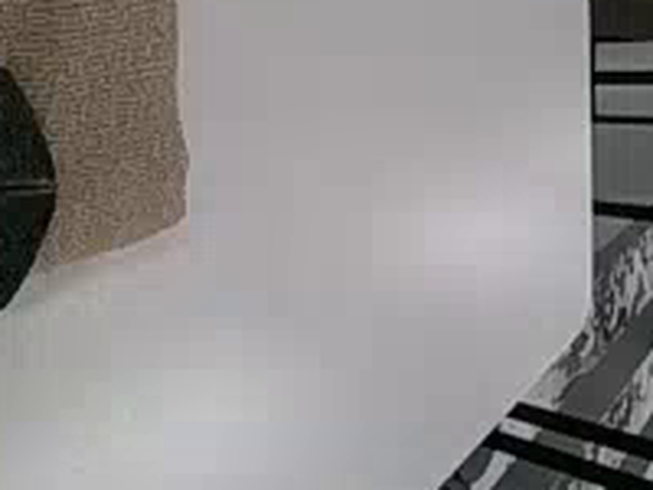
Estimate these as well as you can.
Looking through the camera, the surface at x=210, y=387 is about 0.310 m away.
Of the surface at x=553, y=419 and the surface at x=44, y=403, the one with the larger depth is the surface at x=553, y=419.
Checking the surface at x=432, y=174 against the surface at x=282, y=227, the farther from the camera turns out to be the surface at x=432, y=174.
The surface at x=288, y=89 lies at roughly 0.321 m from the camera.
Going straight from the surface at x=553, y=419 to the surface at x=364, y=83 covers 1.723 m.
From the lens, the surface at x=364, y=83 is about 0.365 m away.
